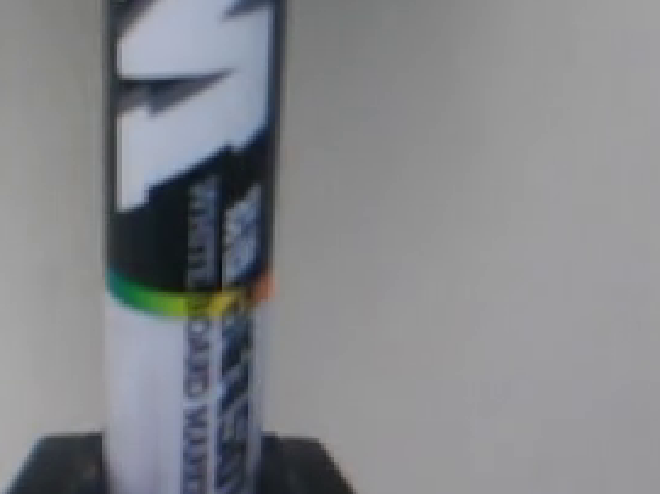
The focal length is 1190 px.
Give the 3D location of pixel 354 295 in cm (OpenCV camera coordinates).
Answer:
(0.3, 0.6, 16.1)

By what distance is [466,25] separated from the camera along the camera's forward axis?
0.493 ft

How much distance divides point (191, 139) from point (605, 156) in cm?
8.2

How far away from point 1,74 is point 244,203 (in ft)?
0.197

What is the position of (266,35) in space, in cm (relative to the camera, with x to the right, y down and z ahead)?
(-0.5, -1.6, 9.3)

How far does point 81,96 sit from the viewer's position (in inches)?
5.74

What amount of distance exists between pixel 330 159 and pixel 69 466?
0.062 metres

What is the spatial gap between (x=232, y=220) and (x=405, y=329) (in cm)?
7.1

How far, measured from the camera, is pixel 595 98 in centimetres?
15.6

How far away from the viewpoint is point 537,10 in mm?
151

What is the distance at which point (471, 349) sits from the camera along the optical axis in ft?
0.546

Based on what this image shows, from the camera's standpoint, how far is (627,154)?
0.524 feet

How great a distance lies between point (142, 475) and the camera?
0.104 meters

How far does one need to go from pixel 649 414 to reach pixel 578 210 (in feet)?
0.107

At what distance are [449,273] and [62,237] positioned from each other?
0.051m

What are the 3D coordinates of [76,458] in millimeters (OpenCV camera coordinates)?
(-23, 19, 107)

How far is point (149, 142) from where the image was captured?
0.093m

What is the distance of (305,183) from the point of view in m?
0.154
